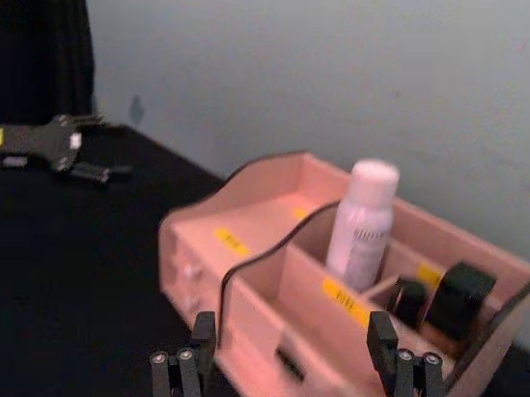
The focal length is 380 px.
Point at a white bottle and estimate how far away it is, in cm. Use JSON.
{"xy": [363, 224], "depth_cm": 28.4}
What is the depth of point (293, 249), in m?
0.331
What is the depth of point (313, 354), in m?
0.249
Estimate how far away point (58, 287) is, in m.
0.402
